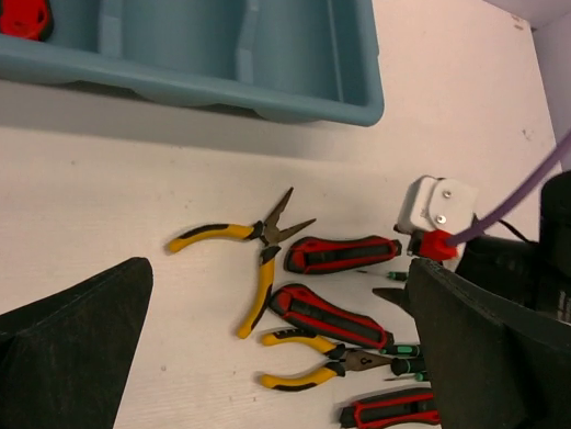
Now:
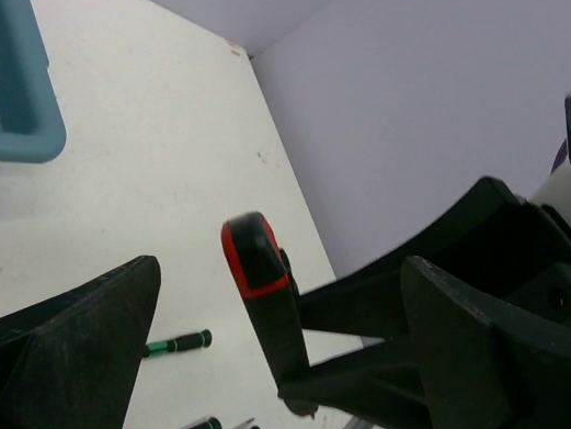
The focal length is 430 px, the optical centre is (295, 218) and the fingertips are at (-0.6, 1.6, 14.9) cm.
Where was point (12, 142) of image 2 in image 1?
[349, 110]
